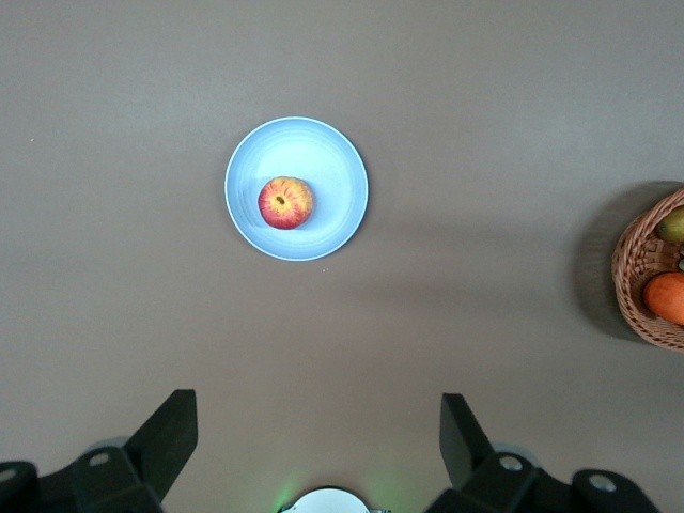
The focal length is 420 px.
**Question:** What distance separates the surface at 276,77 from the camera? No need to be exact.
**Answer:** 57 cm.

**Question:** Guess how far the surface at 87,250 is from the lens. No need to be exact.
**Answer:** 62 cm.

**Question:** what is distance of the surface at 46,306 to the camera
No need to be exact.
**Answer:** 64 cm.

**Question:** The surface at 498,171 or the surface at 206,487: which one is nearer the camera?
**Answer:** The surface at 498,171.

**Question:** Estimate the distance between the camera and the surface at 236,62. No need to be exact.
**Answer:** 56 cm.

**Question:** How far is the surface at 45,345 from where the picture was taken? No need to be exact.
**Answer:** 65 cm.

